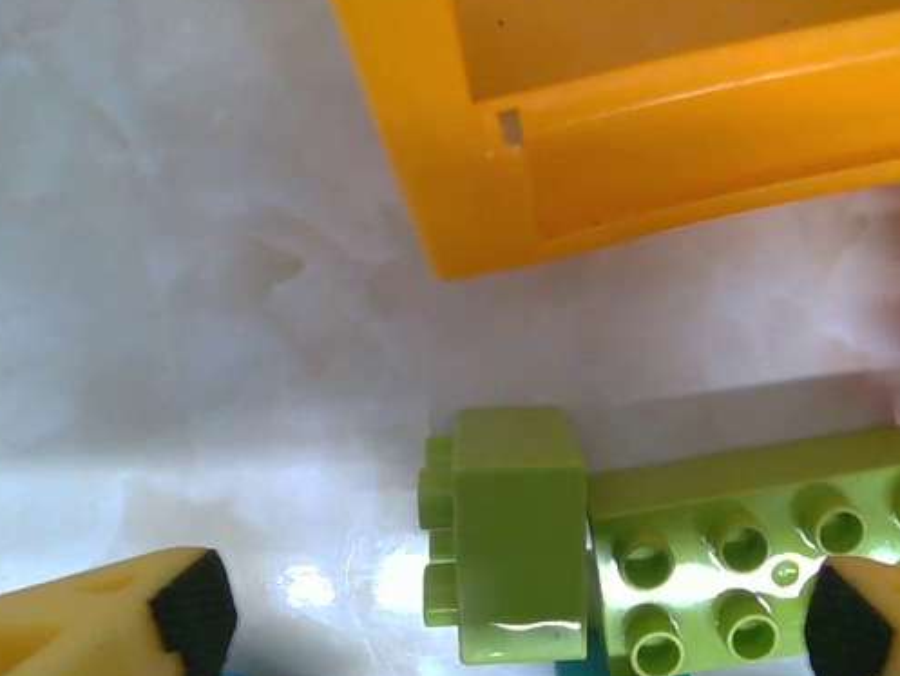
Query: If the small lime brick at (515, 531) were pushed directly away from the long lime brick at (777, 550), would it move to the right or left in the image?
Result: Left.
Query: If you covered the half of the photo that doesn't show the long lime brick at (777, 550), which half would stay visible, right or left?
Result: Right.
